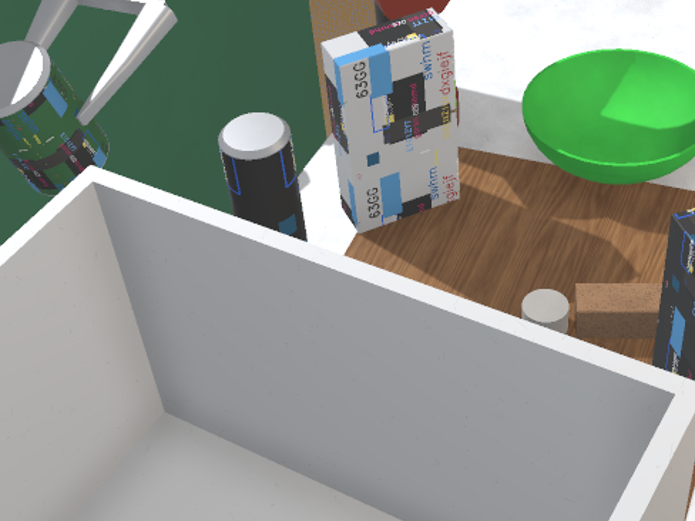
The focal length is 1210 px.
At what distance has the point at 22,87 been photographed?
88.9 cm

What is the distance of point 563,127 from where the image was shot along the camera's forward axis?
104.8 centimetres

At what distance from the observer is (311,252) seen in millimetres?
656

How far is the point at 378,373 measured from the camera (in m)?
0.688

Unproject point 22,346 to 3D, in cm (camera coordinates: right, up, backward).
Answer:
(-19.1, -5.0, -70.9)

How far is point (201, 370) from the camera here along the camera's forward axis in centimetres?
79.8

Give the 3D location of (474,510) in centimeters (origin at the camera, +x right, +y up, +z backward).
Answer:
(7.6, -15.0, -72.7)

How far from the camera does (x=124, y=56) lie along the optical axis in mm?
945

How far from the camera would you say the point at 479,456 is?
0.687 meters

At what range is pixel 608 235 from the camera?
3.149 feet

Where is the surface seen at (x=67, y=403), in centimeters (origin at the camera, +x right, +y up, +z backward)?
(-17.7, -9.0, -76.5)

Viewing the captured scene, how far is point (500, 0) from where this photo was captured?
1216mm
